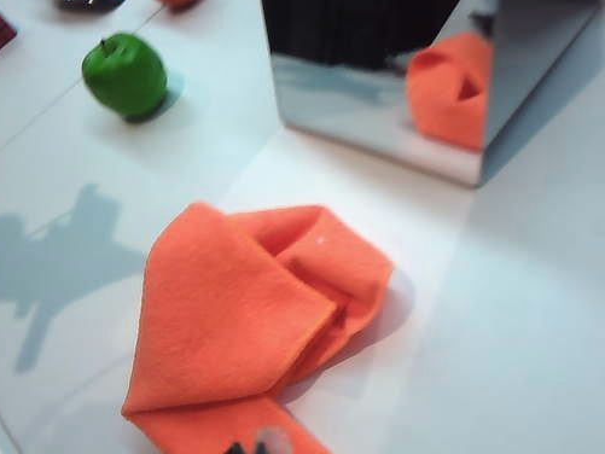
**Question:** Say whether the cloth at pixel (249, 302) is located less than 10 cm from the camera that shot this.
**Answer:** No

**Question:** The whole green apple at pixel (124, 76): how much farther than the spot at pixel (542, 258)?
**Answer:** 18.2 cm

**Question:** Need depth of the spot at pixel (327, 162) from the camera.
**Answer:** 46.9 cm

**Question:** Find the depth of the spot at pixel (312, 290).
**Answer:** 35.7 cm

